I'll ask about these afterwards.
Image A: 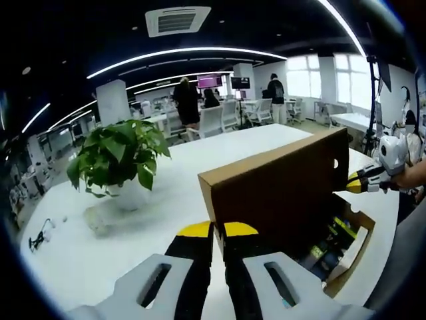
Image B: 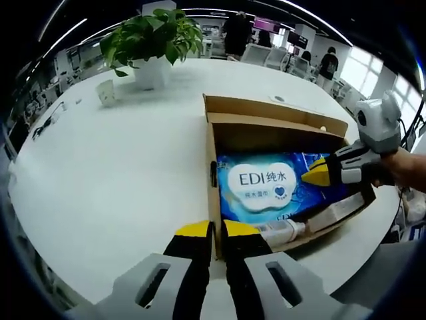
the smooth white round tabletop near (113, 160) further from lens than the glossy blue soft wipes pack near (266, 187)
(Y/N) Y
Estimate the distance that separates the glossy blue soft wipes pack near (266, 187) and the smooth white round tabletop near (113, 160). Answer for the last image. ~0.9 feet
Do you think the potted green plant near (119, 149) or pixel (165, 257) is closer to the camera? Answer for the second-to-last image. Closer: pixel (165, 257)
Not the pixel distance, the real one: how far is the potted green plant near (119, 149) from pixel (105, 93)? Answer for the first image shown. Roughly 18.3 feet.
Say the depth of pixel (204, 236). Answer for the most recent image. About 0.3 feet.
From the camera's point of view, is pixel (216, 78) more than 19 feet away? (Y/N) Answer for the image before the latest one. N
